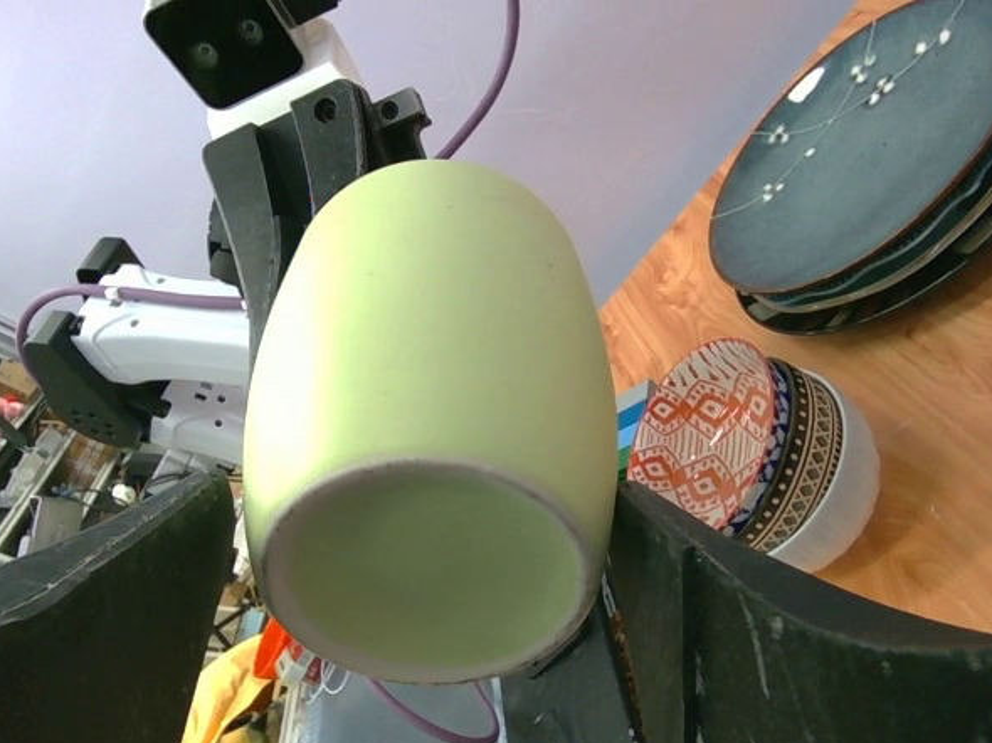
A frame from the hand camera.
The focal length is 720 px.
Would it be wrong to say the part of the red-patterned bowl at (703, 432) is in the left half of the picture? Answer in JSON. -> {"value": "yes"}
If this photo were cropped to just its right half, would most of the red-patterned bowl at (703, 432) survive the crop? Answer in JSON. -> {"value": "yes"}
